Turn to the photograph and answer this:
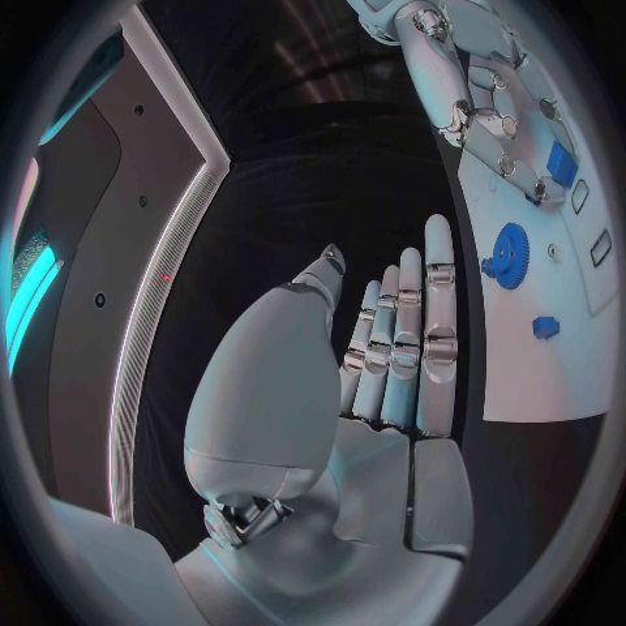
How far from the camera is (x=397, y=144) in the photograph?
29.79 inches

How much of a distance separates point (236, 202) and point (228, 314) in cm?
66.5

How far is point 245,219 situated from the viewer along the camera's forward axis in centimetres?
95.3

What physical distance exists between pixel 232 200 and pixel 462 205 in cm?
129.6

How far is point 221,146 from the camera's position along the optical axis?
3.690 ft

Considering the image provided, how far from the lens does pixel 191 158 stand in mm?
996

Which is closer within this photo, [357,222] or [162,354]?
[357,222]

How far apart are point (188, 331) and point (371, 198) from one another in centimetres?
114.2

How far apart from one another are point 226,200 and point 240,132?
1.662 ft

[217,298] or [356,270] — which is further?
[217,298]

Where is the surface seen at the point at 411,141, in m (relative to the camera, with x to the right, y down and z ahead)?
(0.541, -0.787, 0.737)

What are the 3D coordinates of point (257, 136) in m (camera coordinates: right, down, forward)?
(-0.468, -1.121, 1.078)

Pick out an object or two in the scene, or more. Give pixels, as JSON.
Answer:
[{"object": "small blue block", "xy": [545, 327]}]

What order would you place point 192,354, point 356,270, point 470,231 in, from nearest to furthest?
point 470,231
point 356,270
point 192,354

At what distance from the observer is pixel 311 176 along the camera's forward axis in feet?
2.84

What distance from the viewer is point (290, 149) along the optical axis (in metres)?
1.01

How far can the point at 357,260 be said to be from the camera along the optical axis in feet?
2.17

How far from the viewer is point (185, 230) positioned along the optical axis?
1083 millimetres
